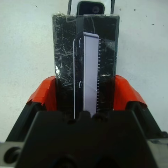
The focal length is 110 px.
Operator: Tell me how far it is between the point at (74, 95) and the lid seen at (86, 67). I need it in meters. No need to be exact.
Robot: roughly 0.03 meters
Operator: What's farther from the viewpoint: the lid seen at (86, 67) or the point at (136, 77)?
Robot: The point at (136, 77) is farther.
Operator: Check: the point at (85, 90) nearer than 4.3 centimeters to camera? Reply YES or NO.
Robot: NO
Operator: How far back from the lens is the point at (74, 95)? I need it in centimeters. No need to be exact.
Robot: About 11 centimeters from the camera.
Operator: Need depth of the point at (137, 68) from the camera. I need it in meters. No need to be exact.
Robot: Somewhere near 0.15 meters.
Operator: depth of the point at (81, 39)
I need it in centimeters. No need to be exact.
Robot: 10 centimeters, roughly.
